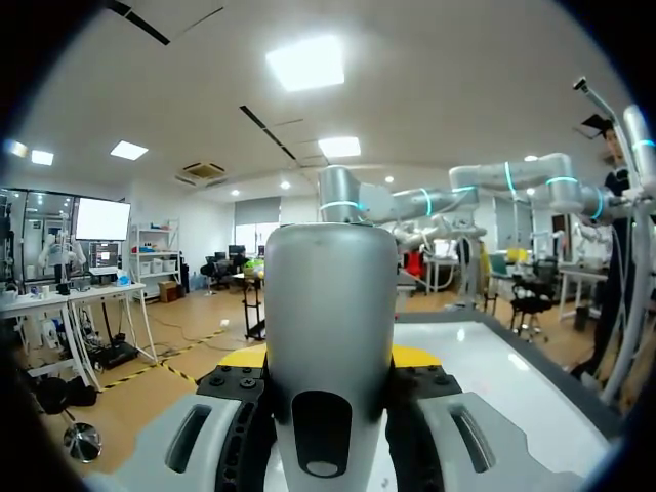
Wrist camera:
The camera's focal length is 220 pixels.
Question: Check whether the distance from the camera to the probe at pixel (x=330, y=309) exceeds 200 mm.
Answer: no

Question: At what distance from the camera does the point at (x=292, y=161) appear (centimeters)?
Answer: 370.4 cm

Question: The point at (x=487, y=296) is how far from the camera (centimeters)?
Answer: 206.8 cm

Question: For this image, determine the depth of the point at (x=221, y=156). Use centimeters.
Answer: 304.7 cm

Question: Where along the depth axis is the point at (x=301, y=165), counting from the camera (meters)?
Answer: 3.941 m

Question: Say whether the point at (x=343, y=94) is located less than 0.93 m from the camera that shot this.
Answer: no

